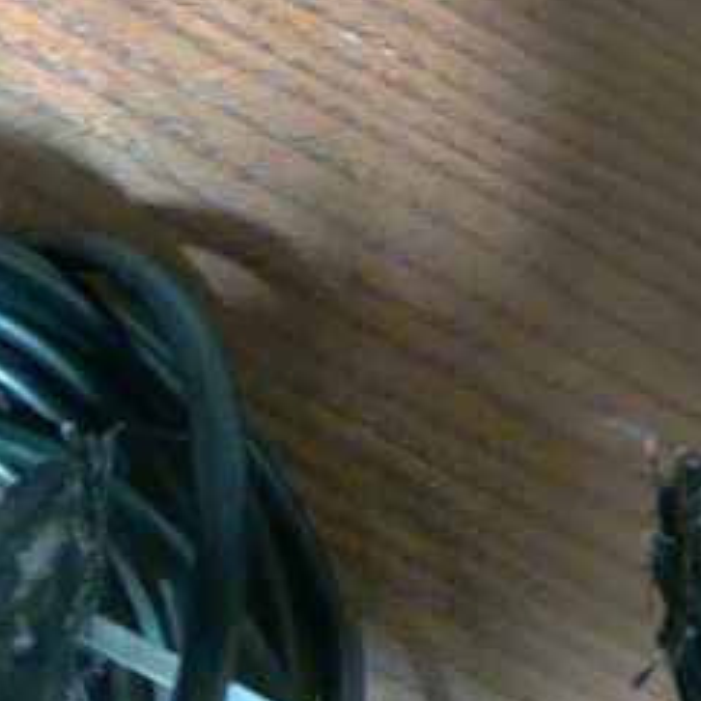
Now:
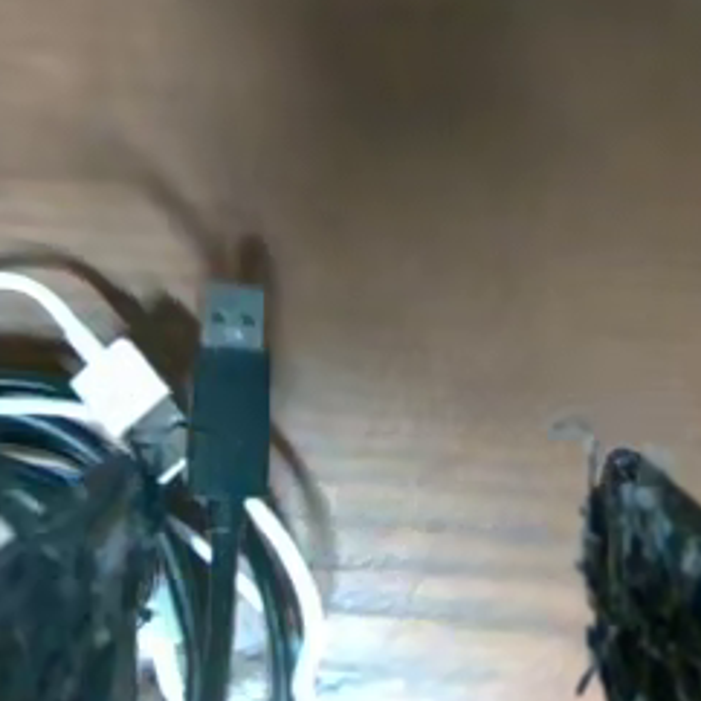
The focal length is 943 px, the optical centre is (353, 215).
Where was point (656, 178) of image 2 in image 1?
out of view
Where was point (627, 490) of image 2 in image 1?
on the gripper
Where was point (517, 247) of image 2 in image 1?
out of view
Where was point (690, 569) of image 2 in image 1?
on the gripper
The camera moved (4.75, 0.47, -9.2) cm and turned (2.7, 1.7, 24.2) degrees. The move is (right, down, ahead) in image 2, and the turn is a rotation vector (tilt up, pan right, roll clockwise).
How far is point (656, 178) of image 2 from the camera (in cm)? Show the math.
In image 1: out of view, so can't triangulate
Depth ≈ 21.9 cm
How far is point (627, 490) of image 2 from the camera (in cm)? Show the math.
In image 1: it moves with the camera, so can't triangulate
Depth ≈ 8.2 cm
